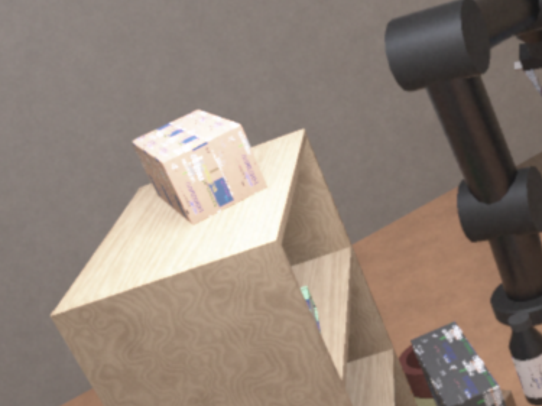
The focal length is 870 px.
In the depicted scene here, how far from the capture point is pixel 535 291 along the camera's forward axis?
4.576ft

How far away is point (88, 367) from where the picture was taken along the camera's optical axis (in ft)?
2.738

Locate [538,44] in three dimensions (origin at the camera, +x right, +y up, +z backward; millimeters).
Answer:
(480, 286, -1560)

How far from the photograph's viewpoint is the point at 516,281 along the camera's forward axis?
54.92 inches

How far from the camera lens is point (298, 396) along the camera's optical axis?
82.2 centimetres

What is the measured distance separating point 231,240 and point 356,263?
1.145 feet

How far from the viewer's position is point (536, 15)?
1.440m

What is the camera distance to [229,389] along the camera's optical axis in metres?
0.827

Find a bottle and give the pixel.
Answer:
(532, 361)

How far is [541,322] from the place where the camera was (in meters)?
1.381

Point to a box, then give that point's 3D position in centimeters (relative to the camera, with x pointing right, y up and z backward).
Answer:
[200, 165], at (-7.0, 3.7, -88.9)

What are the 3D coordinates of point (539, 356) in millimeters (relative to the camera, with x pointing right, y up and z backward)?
(372, -211, -1169)

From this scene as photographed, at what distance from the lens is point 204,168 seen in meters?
0.891
